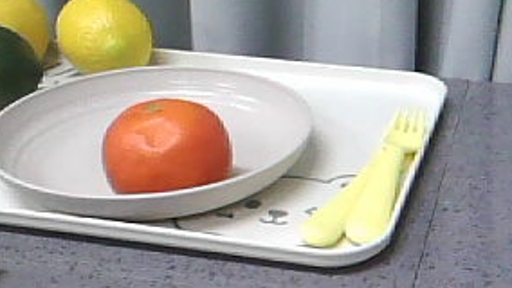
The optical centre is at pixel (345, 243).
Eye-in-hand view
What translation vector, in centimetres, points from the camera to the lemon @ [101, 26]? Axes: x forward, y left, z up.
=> 64.1, 17.5, 15.7
